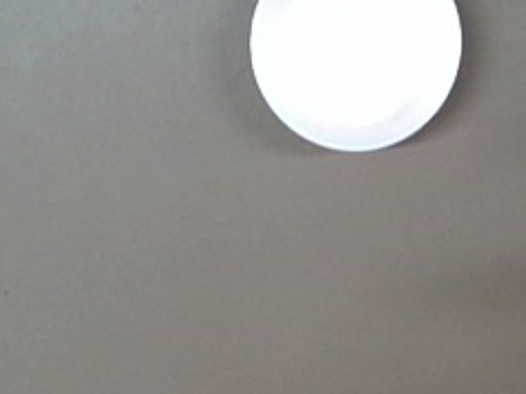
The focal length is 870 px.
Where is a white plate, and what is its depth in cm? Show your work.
Pixel: (357, 43)
Endpoints: (250, 43), (462, 43)
Apparent span = 462 − 250 = 212 px
Physical span ≈ 12.6 cm
Distance = focal length × physical span / apparent span = 870 × 12.6 / 212 = 51.7 cm
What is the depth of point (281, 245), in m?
0.570
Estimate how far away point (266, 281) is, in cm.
57.6
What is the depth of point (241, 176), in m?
0.561
